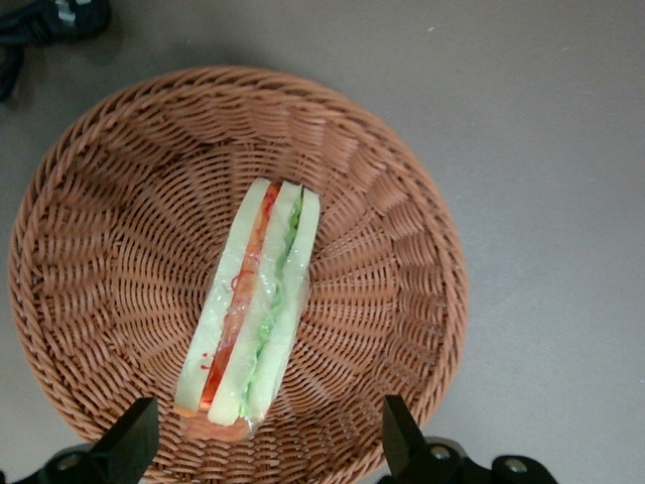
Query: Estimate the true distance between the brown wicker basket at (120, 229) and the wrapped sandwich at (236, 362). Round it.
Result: 15 cm
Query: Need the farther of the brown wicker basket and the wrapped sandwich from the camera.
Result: the brown wicker basket
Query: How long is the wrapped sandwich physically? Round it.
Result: 15 cm
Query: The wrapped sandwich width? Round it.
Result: 5 cm
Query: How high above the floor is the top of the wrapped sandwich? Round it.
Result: 13 cm
